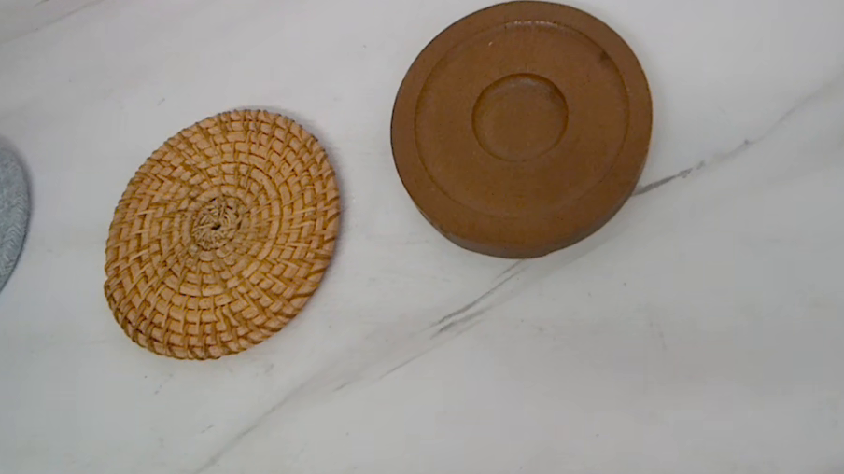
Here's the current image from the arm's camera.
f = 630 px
(1) If the woven tan disc near (223,233) tows the brown wooden disc near (522,104) behind it, which way is the pair heading in the image, left or right?
Solution: left
(2) From the camera's perspective, is 'to the right of the woven tan disc near (223,233)' a wrong description of where the brown wooden disc near (522,104) is?
Solution: no
(3) If this photo were rotated 180 degrees, which would then sit nearer the top edge, the woven tan disc near (223,233) or the brown wooden disc near (522,104)?
Solution: the woven tan disc
